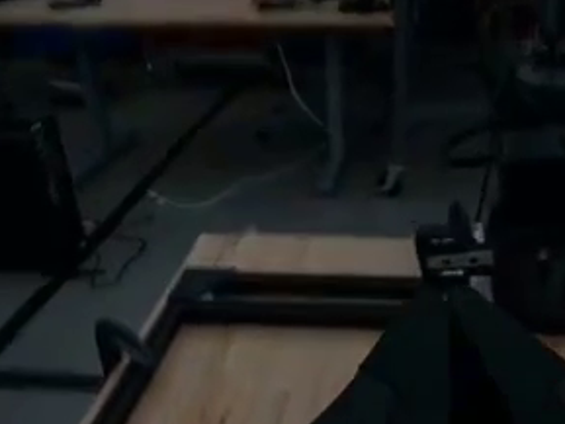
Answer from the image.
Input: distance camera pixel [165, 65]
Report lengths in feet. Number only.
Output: 13.8
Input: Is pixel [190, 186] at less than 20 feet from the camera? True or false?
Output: true
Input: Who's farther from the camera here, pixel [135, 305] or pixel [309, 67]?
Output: pixel [309, 67]
